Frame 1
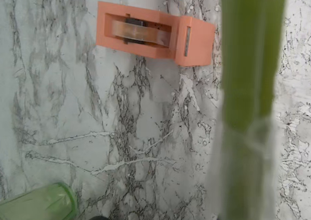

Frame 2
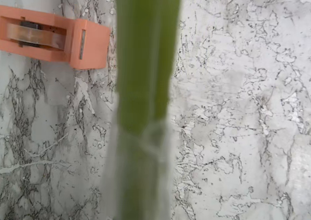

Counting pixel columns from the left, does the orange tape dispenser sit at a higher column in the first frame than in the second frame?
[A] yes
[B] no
[A]
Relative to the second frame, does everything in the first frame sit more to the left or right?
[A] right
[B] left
[A]
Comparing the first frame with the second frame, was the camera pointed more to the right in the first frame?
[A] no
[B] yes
[A]
